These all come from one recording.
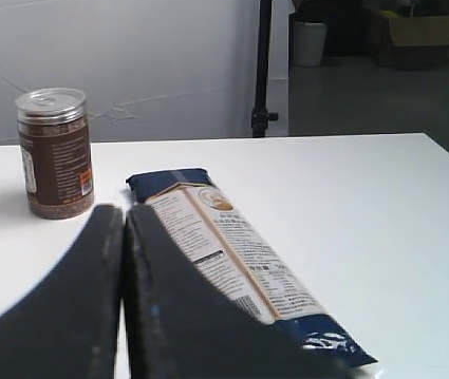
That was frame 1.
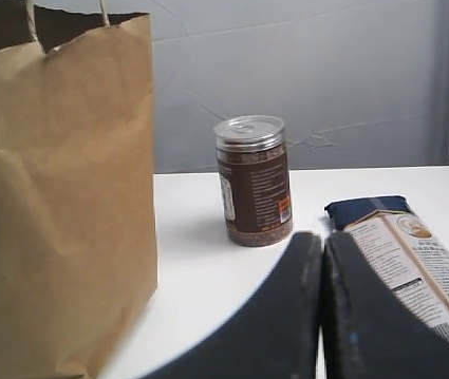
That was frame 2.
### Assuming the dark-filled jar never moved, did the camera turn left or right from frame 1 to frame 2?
Left

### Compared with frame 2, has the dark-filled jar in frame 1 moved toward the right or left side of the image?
Left

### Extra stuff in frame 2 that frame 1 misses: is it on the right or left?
Left

